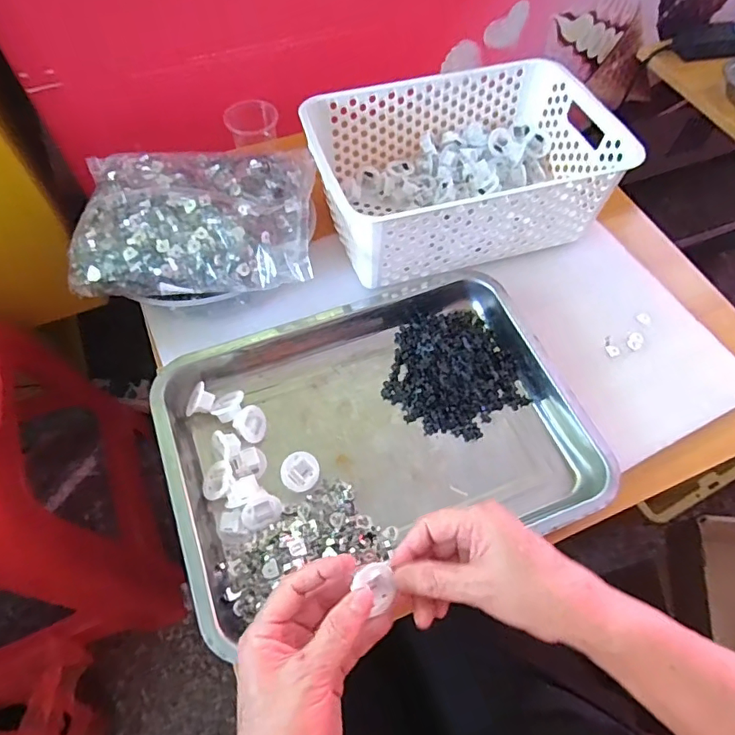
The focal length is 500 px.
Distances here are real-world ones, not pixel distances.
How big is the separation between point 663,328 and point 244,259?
45.1 centimetres

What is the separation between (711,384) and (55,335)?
47.92 inches

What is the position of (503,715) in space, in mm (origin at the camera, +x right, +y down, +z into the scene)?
(111, 283, 410)

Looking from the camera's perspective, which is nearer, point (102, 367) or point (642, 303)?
point (642, 303)

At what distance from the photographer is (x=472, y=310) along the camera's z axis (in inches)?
21.65

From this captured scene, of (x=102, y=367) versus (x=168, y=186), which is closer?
(x=168, y=186)

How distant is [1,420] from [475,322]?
545 millimetres

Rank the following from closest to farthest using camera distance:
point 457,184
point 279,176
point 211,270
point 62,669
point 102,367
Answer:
point 211,270 < point 279,176 < point 457,184 < point 62,669 < point 102,367

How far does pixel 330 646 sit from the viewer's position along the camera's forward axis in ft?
1.00

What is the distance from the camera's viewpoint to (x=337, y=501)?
1.493 ft

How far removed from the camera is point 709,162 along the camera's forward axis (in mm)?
1260

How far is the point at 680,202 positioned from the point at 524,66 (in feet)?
3.26

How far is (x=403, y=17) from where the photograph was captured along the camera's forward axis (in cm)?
63.8

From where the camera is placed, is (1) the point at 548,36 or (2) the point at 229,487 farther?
(1) the point at 548,36

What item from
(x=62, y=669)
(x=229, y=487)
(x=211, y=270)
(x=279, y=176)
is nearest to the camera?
(x=229, y=487)

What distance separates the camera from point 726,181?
124.7 centimetres

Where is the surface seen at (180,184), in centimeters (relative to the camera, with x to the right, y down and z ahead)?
(-18.9, -18.4, 50.8)

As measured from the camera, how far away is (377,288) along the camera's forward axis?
569mm

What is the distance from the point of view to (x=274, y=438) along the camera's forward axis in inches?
19.14

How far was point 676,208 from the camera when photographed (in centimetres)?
137.6

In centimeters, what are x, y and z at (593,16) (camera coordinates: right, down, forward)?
(34.1, -52.8, 75.9)

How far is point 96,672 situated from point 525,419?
877mm
